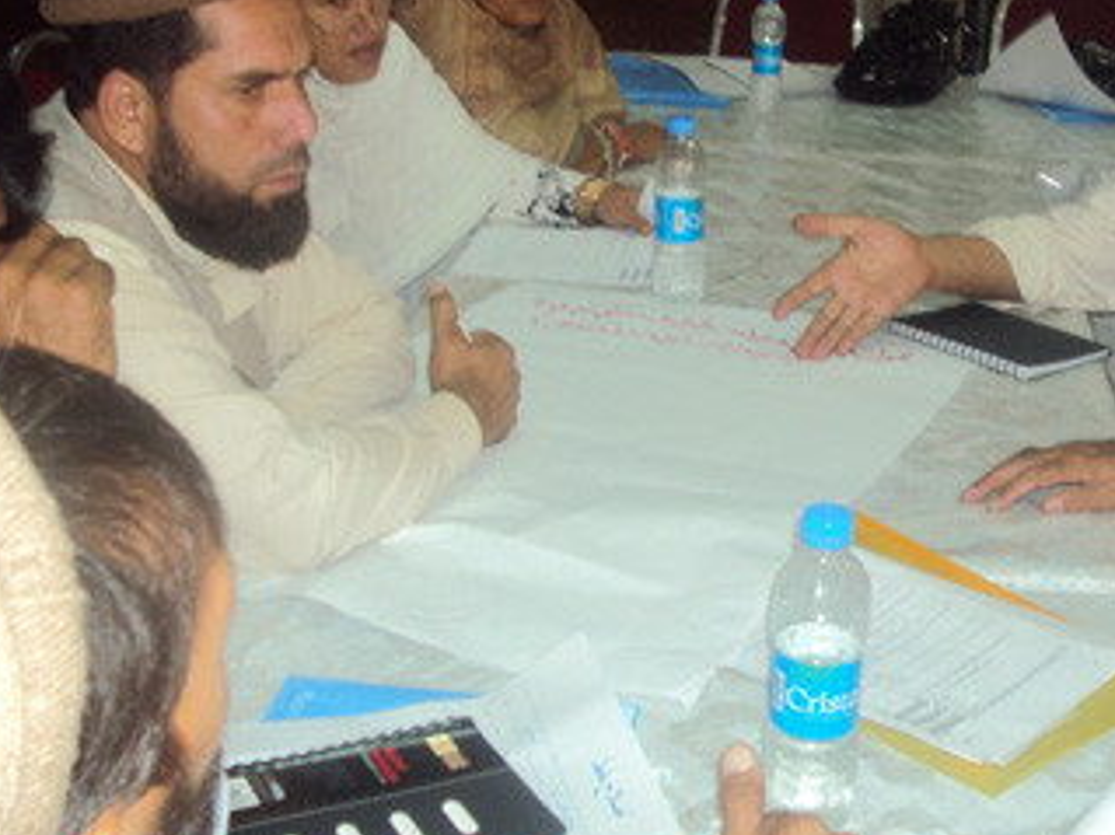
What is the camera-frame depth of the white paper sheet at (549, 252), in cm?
269.7
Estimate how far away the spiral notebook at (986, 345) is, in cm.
240.3
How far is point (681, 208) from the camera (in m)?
2.578
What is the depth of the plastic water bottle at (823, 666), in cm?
136.5
